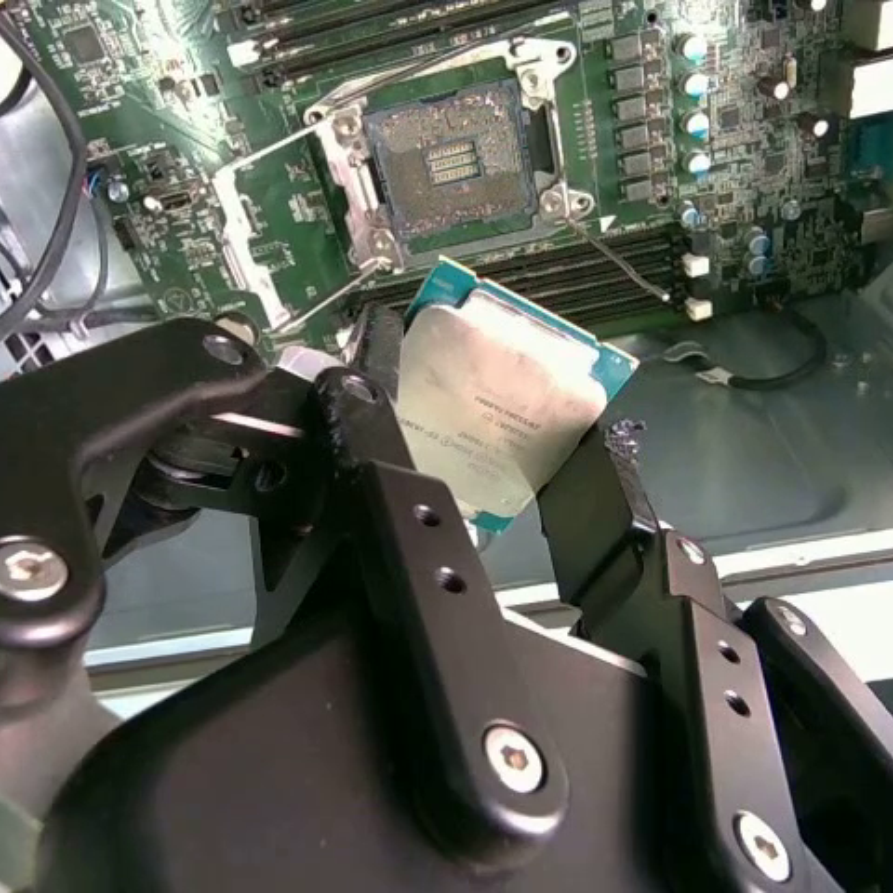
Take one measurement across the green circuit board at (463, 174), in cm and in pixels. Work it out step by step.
True size ≈ 30.7 cm
Edges: (97, 174), (880, 174)
Apparent size = 880 - 97 = 783 px
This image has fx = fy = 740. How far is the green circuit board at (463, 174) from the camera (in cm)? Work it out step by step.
Depth = focal length · true size / apparent size = 740 · 30.7 / 783 = 29.0 cm
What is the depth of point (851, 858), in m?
0.083
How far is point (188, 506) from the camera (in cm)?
11.0
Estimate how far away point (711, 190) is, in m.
0.292
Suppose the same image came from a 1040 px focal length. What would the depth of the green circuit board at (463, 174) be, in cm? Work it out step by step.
Depth = focal length · true size / apparent size = 1040 · 30.7 / 783 = 40.8 cm
